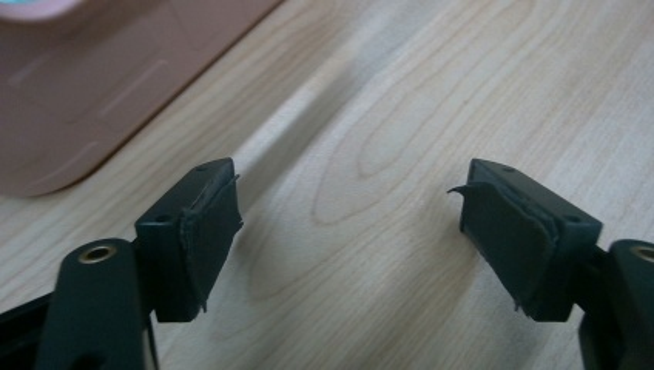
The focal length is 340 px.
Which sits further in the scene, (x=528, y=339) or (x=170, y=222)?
(x=528, y=339)

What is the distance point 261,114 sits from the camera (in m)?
0.124

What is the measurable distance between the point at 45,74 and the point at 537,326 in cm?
15.0

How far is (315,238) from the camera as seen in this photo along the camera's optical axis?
0.109 meters

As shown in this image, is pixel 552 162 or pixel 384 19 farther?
pixel 384 19

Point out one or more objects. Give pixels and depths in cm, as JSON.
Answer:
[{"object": "bin wall", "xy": [85, 100], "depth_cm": 9.7}]

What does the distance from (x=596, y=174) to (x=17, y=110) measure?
17.3cm

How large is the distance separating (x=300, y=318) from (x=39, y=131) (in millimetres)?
91

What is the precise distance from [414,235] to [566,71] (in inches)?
3.47

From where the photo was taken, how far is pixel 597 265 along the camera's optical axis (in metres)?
0.064

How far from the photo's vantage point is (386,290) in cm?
10.3

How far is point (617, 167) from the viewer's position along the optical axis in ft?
0.372

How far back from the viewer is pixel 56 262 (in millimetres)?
109

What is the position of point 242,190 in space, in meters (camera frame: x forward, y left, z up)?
(0.115, 0.029, -0.002)

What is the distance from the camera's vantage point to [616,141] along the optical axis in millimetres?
116

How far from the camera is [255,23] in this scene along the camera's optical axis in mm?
138

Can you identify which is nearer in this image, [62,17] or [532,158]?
[62,17]

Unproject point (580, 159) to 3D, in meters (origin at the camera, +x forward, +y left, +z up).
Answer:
(0.115, -0.087, 0.009)
